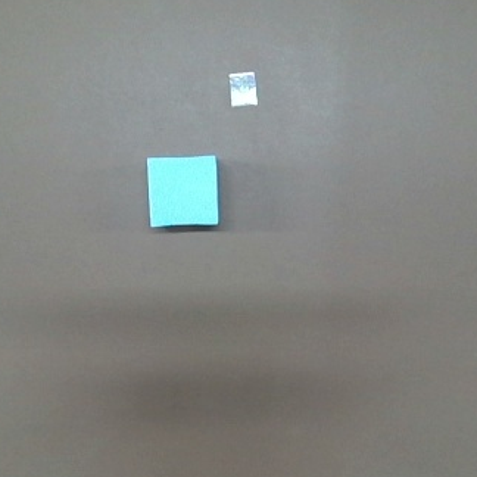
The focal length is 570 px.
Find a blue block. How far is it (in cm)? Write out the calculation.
Position in the image: (181, 183)
Edges: (181, 158), (184, 226)
Size in pixels = sqrt((184 - 181)^2 + (226 - 158)^2) = 68 px
Physical size ≈ 6.0 cm
Distance from the camera = focal length * physical size / size in pixels = 570 * 6.0 / 68 = 50.3 cm
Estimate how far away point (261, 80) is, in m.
0.54
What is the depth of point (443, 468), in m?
0.61
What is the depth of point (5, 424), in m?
0.61
